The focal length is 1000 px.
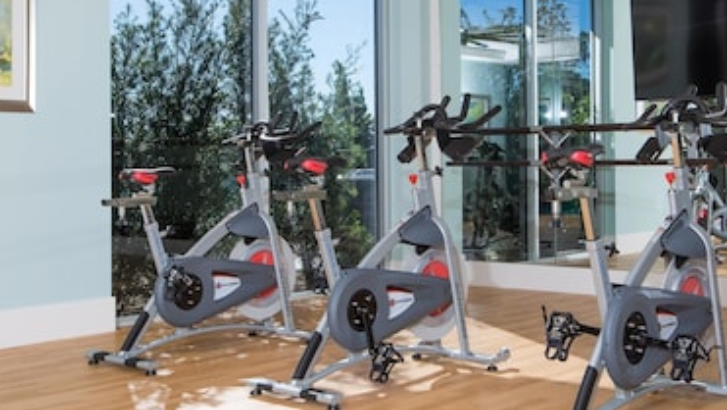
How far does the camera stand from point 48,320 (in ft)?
17.6

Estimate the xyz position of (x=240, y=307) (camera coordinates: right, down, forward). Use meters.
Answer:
(-0.61, 0.50, 5.05)

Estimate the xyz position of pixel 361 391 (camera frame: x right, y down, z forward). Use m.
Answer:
(0.00, 0.73, 3.99)

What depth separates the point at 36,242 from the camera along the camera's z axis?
5.34 meters

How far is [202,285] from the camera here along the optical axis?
4801 millimetres

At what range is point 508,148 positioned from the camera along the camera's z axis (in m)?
7.24

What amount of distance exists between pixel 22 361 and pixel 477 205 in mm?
3616

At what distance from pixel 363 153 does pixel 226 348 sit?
2522mm

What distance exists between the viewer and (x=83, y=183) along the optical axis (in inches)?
218

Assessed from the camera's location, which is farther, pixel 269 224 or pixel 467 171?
pixel 467 171

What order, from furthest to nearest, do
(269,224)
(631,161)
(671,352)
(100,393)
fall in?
(631,161) → (269,224) → (100,393) → (671,352)

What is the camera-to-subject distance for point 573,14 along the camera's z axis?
7026 mm

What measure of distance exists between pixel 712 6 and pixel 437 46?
2.28 metres

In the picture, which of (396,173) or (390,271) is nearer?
(390,271)

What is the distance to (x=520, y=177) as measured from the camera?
7.32m

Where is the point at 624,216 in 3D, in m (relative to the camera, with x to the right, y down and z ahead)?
(1.79, 0.08, 6.77)

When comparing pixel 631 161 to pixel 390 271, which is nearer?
pixel 390 271

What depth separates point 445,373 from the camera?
4.30 m

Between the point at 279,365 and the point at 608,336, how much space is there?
6.04 feet

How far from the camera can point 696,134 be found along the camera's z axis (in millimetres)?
3667

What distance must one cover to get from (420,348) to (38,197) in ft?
7.20

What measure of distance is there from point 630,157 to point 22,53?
3.94 meters

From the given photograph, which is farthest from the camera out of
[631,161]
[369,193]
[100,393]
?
[369,193]
